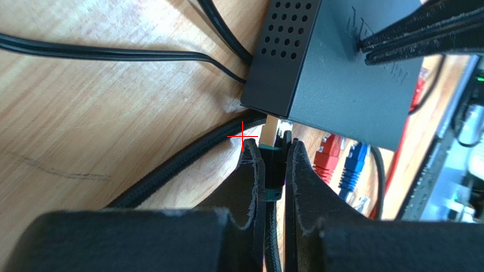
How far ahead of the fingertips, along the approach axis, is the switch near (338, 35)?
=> Close to 3.5 cm.
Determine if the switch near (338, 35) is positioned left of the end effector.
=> no
